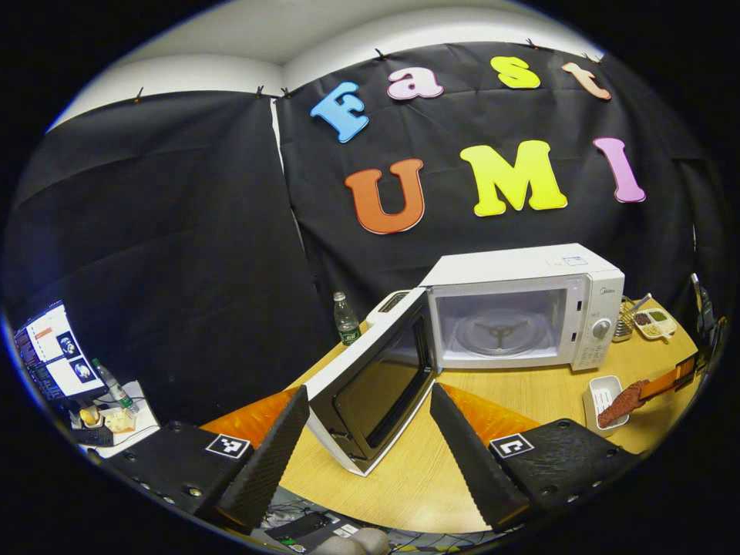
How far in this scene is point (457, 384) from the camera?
46.0 centimetres

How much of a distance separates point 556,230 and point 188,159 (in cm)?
138.8

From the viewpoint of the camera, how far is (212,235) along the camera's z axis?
76.6cm

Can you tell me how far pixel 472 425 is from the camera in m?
0.086

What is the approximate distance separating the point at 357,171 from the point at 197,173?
0.640m

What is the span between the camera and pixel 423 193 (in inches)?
31.97

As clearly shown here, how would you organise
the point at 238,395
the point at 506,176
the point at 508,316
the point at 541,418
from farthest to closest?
the point at 238,395 > the point at 506,176 > the point at 508,316 > the point at 541,418

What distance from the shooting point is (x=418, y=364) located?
1.527 ft

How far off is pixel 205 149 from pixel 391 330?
1.022 metres

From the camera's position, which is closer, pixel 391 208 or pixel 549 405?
pixel 549 405

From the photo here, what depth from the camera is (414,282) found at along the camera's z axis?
910 mm

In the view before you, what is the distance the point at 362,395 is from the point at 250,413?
0.220 meters

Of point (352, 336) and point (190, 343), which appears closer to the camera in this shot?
point (352, 336)

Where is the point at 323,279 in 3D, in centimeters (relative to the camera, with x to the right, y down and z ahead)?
(-20.0, 0.9, 104.0)

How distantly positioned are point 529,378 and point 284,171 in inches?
46.57

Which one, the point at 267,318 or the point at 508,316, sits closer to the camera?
the point at 508,316

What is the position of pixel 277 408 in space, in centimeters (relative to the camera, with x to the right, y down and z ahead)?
(-4.9, 7.8, 10.6)

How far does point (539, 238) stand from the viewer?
27.23 inches

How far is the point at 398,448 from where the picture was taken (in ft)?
1.066

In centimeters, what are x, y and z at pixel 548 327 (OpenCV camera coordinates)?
(42.7, 13.7, 46.6)

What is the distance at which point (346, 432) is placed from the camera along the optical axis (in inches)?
9.56

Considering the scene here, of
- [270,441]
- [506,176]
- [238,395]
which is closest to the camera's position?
[270,441]

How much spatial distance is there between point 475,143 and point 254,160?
0.859 m
